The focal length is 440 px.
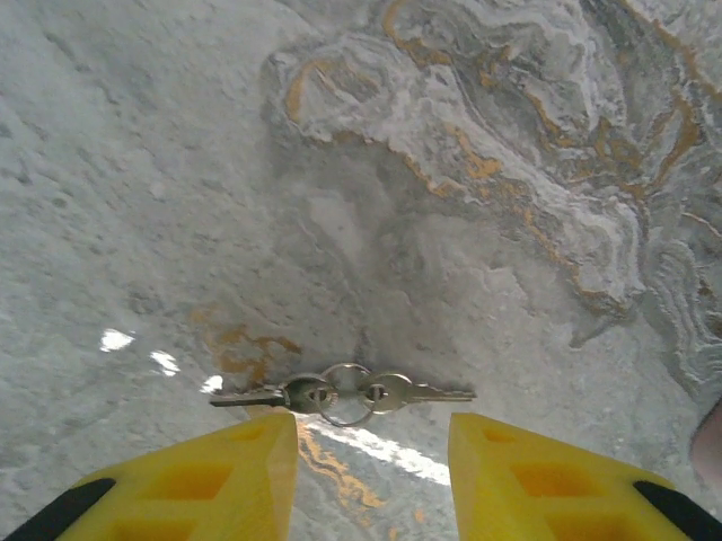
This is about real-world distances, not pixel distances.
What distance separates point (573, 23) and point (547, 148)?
27 millimetres

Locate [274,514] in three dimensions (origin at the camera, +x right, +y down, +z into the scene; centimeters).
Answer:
(-1.6, 4.2, 7.5)

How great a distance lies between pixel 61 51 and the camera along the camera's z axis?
8.9cm

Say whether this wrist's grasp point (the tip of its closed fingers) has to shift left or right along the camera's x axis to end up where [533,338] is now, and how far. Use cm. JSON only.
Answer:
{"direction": "right", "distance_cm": 4.1}

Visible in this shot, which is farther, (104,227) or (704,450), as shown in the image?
(704,450)

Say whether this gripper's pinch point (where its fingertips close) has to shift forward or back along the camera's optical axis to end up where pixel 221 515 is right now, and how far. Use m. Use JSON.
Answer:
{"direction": "back", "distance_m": 0.037}

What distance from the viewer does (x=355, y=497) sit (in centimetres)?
11.7

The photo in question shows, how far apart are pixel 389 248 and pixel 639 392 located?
0.080 m

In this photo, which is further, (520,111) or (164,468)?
(520,111)

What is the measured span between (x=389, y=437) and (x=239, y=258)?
0.195 feet

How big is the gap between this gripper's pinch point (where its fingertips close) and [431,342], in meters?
0.029

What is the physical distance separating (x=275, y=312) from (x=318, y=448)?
0.038 metres

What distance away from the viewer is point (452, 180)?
10.2cm

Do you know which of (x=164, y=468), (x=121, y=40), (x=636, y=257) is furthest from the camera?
(x=636, y=257)

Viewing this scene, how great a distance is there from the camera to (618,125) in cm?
10.3

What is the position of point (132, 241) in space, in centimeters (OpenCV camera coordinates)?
(-5.2, -0.7, 9.8)

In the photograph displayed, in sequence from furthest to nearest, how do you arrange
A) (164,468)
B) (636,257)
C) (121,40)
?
1. (636,257)
2. (121,40)
3. (164,468)

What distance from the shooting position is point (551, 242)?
0.352ft

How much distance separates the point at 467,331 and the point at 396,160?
0.045 m

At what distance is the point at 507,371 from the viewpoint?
0.372 ft

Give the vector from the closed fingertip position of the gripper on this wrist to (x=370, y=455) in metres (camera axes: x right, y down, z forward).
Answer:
(0.000, 0.013, 0.022)

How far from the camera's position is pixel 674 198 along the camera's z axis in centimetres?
10.8

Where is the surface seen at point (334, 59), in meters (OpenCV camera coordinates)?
(-0.007, -0.045, 0.094)

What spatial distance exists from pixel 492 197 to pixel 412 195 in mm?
19

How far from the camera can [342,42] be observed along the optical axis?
0.308ft

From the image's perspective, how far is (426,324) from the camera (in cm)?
10.9
